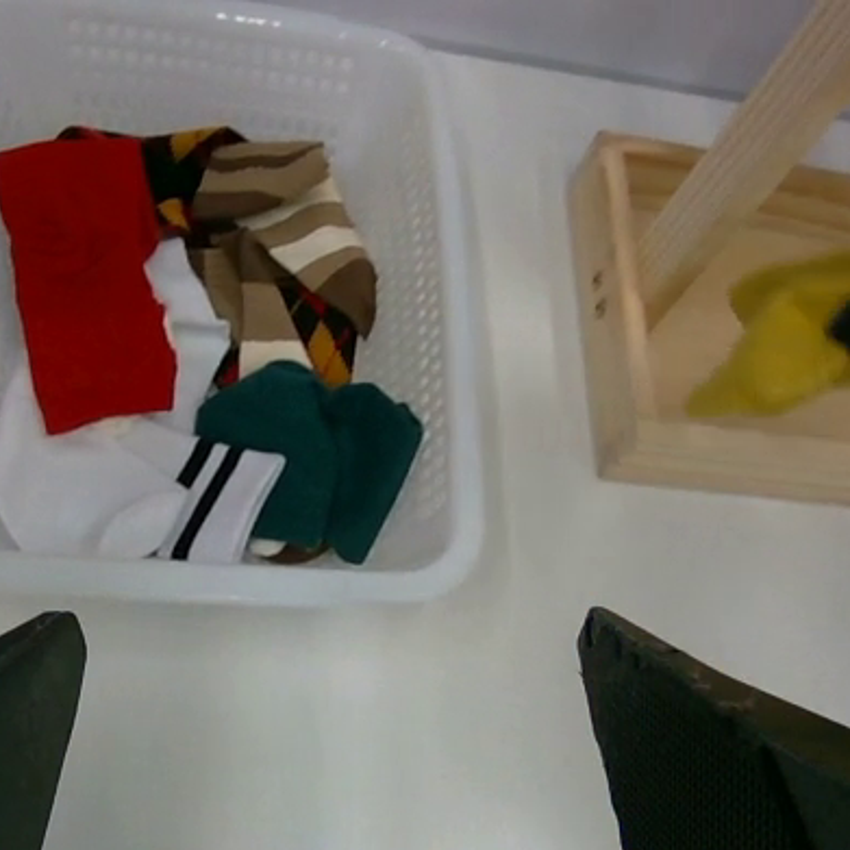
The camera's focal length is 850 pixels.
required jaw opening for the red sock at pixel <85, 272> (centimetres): 6.9
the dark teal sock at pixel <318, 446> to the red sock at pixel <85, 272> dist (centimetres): 15.6
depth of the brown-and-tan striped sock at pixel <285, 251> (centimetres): 48.7
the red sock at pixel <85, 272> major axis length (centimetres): 15.2
